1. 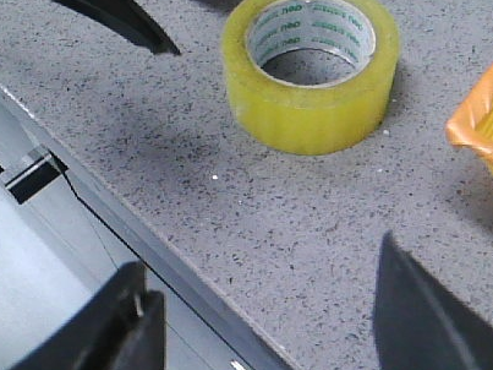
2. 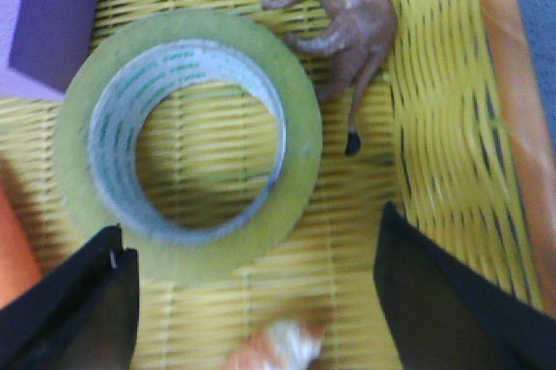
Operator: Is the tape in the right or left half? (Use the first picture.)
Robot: Right
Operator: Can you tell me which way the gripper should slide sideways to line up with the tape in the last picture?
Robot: Left
